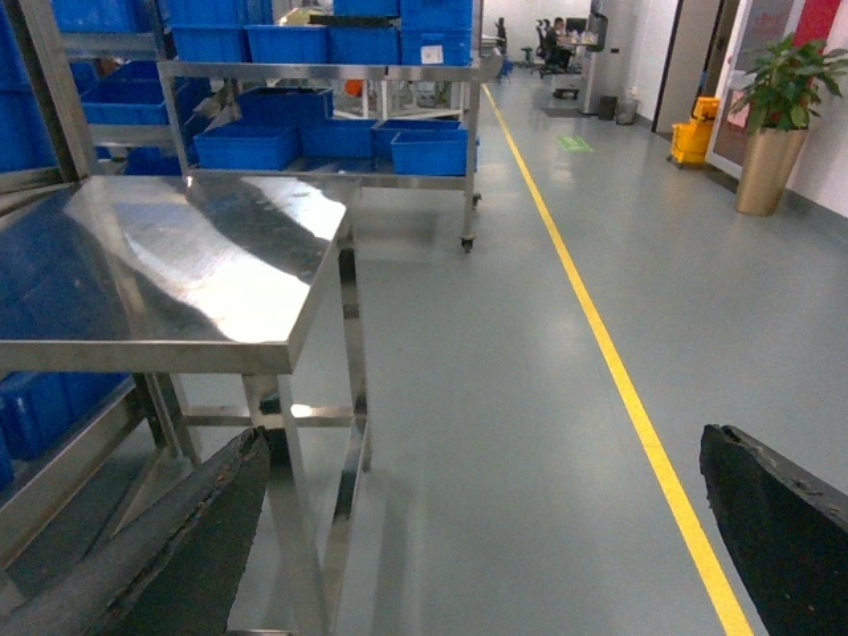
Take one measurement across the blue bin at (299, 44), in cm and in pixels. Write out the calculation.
True size ≈ 35.6 cm
Opposite edges: (249, 44), (327, 44)
Size in pixels = 327 − 249 = 78 px
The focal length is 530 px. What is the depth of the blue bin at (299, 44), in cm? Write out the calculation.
Depth = focal length × true size / size in pixels = 530 × 35.6 / 78 = 241.9 cm
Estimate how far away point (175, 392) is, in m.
1.296
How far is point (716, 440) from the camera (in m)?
0.096
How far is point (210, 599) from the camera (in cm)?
7.9
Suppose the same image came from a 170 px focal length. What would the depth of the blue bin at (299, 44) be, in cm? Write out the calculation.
Depth = focal length × true size / size in pixels = 170 × 35.6 / 78 = 77.6 cm
